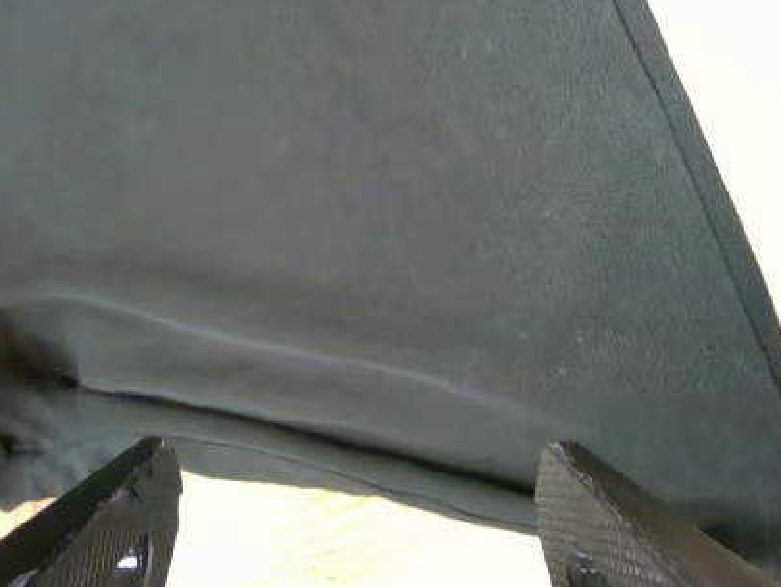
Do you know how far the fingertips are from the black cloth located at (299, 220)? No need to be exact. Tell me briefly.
approx 20 cm
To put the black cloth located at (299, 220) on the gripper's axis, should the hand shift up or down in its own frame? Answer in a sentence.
You'd move down.
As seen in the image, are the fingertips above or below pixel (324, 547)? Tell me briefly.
The fingertips appear above pixel (324, 547) in the image.
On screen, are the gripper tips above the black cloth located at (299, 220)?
No.
